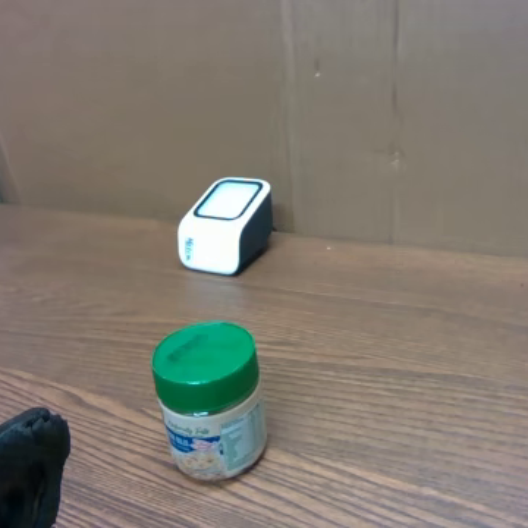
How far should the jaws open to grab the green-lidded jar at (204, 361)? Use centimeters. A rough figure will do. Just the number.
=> 6
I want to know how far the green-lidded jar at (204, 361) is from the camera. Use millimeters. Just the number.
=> 292
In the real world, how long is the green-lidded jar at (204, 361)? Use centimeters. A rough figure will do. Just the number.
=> 10
